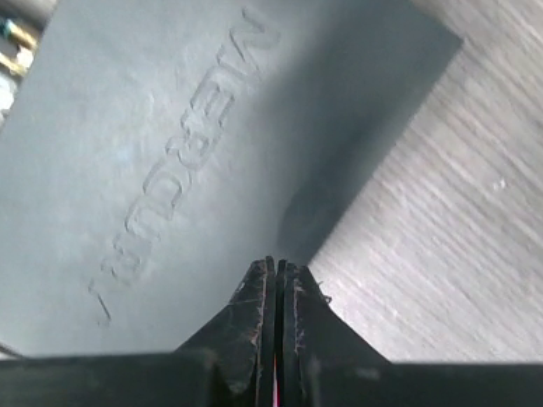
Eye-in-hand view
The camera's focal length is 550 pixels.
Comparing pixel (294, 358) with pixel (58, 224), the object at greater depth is pixel (58, 224).
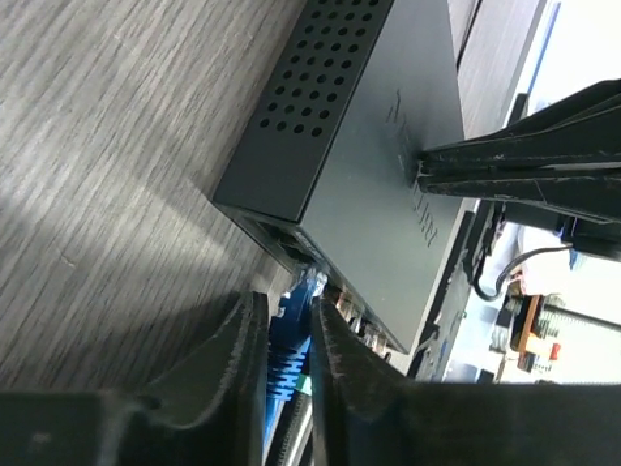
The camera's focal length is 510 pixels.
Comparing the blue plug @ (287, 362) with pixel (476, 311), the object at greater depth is pixel (476, 311).
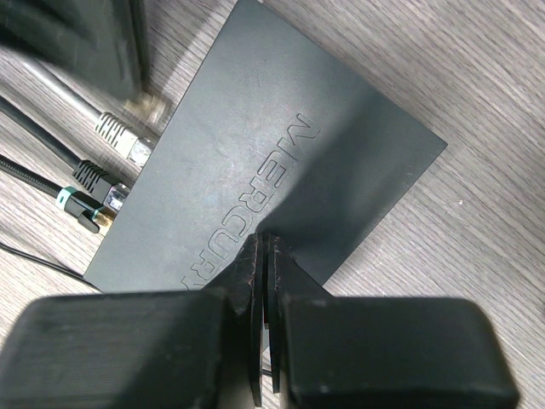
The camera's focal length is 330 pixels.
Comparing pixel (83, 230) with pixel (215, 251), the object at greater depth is pixel (83, 230).
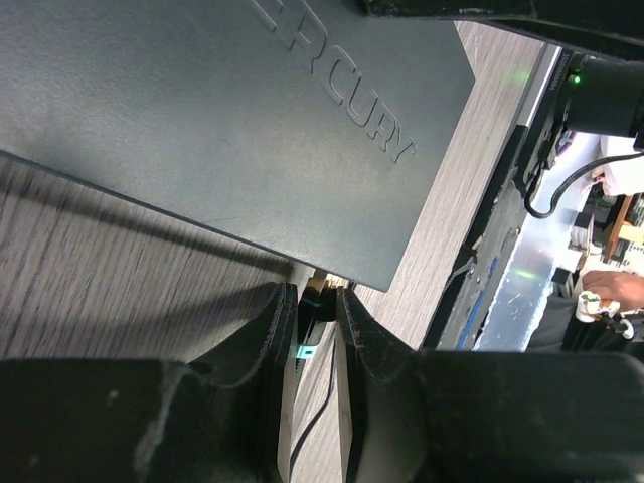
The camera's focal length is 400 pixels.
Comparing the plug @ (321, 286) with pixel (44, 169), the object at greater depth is the plug @ (321, 286).
